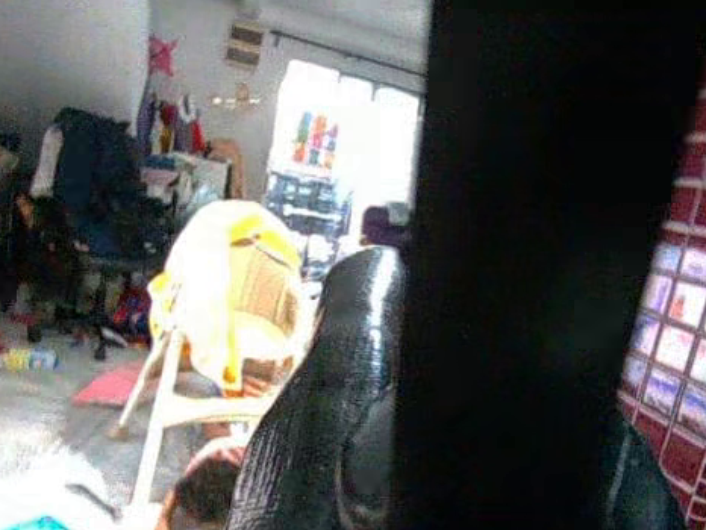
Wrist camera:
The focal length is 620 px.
Between the point at (446,389) and the point at (676,338), the one that comes first in depth is the point at (446,389).
In camera coordinates, the point at (574,236) has a depth of 4.3 cm.
From the viewpoint of this photo, the point at (618,21) is 3.8 cm away.
Checking the point at (688,423) against the point at (479,339), the farther from the camera turns out to be the point at (688,423).
The point at (697,367) appears at a camera distance of 62.2 cm.
